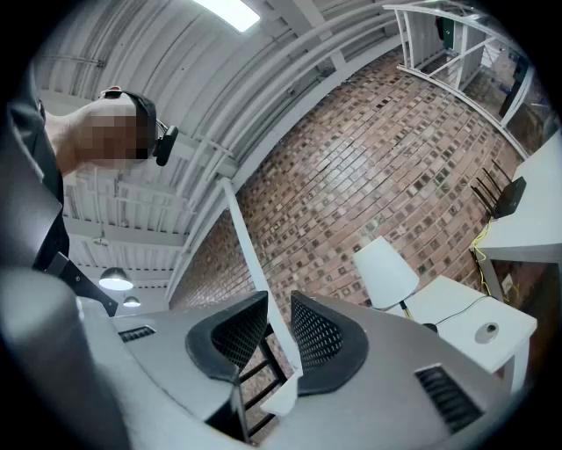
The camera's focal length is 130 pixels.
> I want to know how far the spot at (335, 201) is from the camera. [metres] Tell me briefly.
The z-distance from the camera to the spot at (335, 201) is 0.870 metres.
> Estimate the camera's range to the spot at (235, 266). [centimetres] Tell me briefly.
In camera coordinates, the spot at (235, 266) has a depth of 142.3 centimetres.
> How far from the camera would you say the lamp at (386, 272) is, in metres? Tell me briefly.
The distance from the camera to the lamp at (386, 272) is 0.298 metres.
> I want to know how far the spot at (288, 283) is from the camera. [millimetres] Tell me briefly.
The range from the camera to the spot at (288, 283) is 996 millimetres.
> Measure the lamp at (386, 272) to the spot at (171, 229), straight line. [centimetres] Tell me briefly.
The lamp at (386, 272) and the spot at (171, 229) sit about 327.7 centimetres from each other.
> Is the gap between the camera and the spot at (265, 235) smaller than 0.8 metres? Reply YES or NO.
NO
